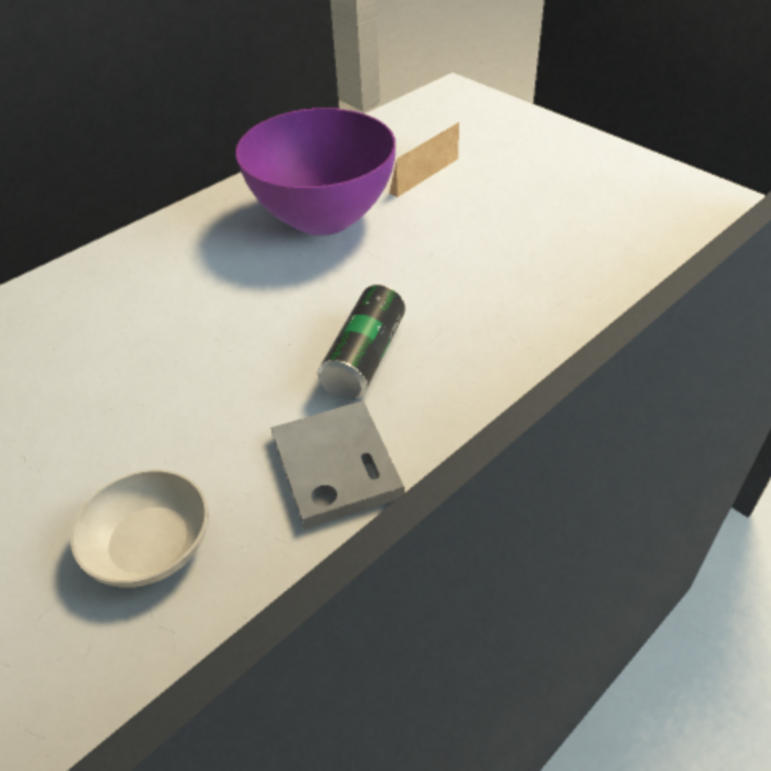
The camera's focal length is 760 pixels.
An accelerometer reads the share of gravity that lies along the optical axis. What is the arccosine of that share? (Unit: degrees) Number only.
44
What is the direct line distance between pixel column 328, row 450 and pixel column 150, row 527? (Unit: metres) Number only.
0.173
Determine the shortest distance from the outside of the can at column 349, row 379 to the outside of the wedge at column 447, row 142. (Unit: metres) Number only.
0.251
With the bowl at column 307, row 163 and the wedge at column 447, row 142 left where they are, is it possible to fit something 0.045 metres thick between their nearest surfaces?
No.
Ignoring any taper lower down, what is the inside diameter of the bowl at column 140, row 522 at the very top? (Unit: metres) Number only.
0.109
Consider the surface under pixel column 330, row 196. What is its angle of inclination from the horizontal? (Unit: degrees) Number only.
81
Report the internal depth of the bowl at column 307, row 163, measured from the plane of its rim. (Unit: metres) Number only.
0.104
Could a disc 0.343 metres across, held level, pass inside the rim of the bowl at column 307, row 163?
No.
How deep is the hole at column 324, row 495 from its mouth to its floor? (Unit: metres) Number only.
0.013
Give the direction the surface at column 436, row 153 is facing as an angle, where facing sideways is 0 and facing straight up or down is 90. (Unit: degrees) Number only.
0
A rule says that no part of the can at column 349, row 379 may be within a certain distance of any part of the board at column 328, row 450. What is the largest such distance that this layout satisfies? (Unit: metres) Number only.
0.009
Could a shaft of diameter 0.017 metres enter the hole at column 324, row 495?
Yes.
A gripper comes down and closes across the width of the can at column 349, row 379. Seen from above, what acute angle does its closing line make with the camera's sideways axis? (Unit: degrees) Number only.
21
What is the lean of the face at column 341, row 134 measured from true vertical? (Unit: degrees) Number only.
18
